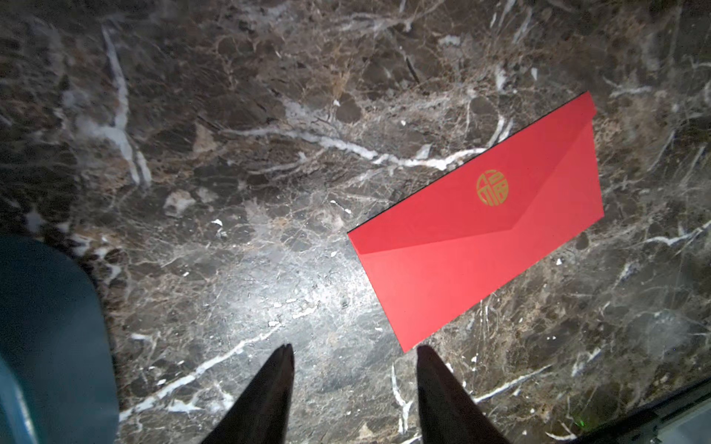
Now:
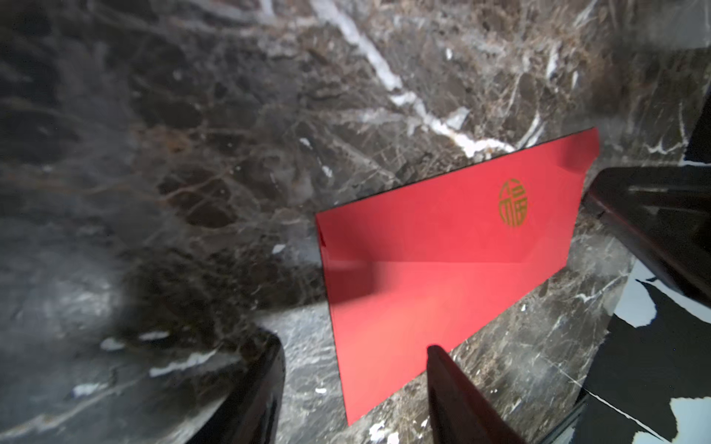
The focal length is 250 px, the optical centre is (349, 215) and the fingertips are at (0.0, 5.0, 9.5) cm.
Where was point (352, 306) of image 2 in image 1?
[383, 278]
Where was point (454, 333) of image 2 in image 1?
[476, 289]
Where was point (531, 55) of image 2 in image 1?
[475, 85]
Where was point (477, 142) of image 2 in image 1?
[446, 158]
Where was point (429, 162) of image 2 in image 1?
[411, 184]
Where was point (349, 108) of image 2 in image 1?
[351, 178]
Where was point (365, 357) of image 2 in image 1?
[403, 309]
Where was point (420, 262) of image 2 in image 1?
[421, 245]
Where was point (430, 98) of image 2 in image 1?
[398, 151]
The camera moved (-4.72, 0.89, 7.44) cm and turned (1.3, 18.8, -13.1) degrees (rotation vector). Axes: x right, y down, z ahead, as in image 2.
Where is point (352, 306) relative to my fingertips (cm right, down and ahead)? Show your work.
Same point in image 1: (383, 278)
Lens distortion: small
Without the rotation = (383, 278) rotated by (-1.3, -18.8, 13.1) degrees = (284, 282)
Disparity in x = 284 − 352 = -68 px
Pixels from centre = 284 − 349 = -65 px
Depth = (focal length × move right − pixels from centre × move ahead) ÷ disparity = (250 × (-4.72) − (-65) × 7.44) ÷ (-68) = (-1180 − (-483.6)) ÷ (-68) = -696.4 ÷ (-68) = 10.2 cm
Right of the camera ≈ 0.1 cm
Down from the camera ≈ 3.5 cm
From the fingertips = (right, down, depth) − fingertips = (0.1, 3.5, 10.2) − (0.0, 5.0, 9.5) = (0.1, -1.5, 0.7) cm
Is that point where the fingertips would close? maybe
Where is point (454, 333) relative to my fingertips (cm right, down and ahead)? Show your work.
Same point in image 1: (476, 289)
Lens distortion: small
Without the rotation = (476, 289) rotated by (-1.3, -18.8, 13.1) degrees = (368, 304)
Disparity in x = 368 − 454 = -86 px
Pixels from centre = 368 − 349 = 19 px
Depth = (focal length × move right − pixels from centre × move ahead) ÷ disparity = (250 × (-4.72) − 19 × 7.44) ÷ (-86) = (-1180 − 141.36) ÷ (-86) = -1321.36 ÷ (-86) = 15.4 cm
Right of the camera ≈ 6.5 cm
Down from the camera ≈ 6.8 cm
From the fingertips = (right, down, depth) − fingertips = (6.5, 6.8, 15.4) − (0.0, 5.0, 9.5) = (6.5, 1.8, 5.9) cm
Is that point where the fingertips would close? no
